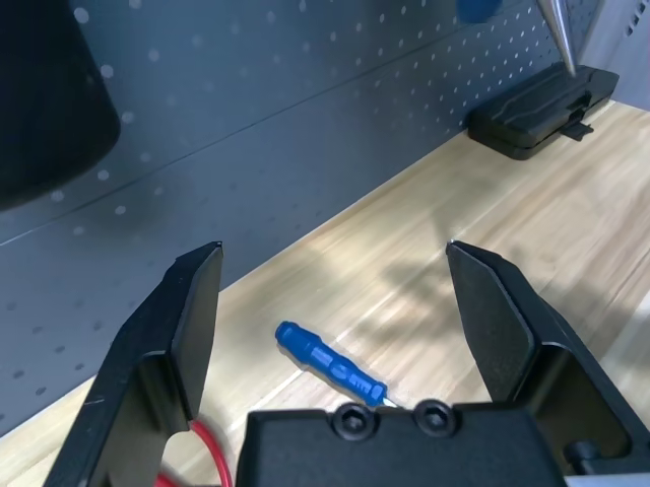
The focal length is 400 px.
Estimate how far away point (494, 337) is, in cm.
10.1
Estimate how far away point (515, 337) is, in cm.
9.0
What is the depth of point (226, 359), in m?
0.290
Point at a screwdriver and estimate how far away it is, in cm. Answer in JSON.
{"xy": [303, 344], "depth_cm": 27.5}
